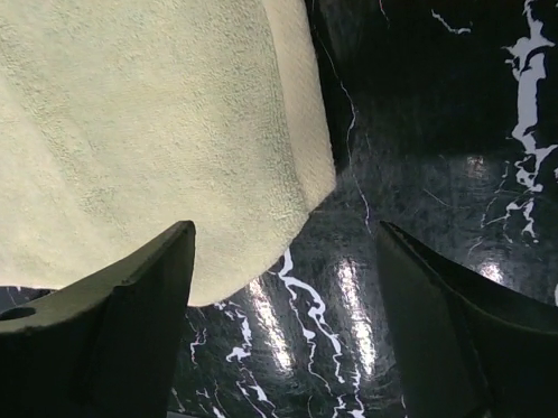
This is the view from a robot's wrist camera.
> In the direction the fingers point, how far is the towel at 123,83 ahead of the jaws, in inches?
~2.9 in.
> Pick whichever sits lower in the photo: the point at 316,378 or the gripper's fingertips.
The point at 316,378.
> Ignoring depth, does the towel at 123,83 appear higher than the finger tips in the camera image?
Yes.
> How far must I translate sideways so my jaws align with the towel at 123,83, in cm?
Left by 7.1 cm.
